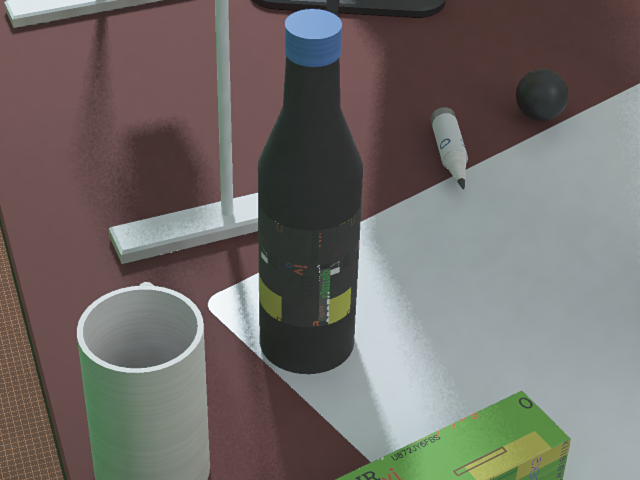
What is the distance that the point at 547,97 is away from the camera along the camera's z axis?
3.424ft

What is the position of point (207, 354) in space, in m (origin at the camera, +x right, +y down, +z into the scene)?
(-0.070, 0.071, 0.871)

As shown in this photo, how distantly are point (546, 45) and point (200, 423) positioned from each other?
54.0 cm

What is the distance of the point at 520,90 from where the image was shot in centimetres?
105.4

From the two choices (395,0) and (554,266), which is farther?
(395,0)

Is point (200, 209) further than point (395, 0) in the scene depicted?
No

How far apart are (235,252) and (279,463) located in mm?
189

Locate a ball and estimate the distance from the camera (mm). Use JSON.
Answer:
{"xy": [542, 94], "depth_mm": 1043}

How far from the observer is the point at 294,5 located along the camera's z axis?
3.886 ft

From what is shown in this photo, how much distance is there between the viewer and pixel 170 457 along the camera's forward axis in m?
0.749

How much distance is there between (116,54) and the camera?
1132 mm

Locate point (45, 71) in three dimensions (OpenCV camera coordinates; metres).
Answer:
(-0.218, -0.134, 1.110)

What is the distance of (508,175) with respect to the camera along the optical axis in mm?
1018

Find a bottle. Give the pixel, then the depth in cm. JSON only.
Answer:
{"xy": [309, 208], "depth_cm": 77.5}

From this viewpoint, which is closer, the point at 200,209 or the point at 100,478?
the point at 100,478

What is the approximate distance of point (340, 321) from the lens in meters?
0.840

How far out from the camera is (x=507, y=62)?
1135mm

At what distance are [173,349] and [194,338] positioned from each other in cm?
2.9

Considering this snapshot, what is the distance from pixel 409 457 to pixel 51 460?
3.732 feet
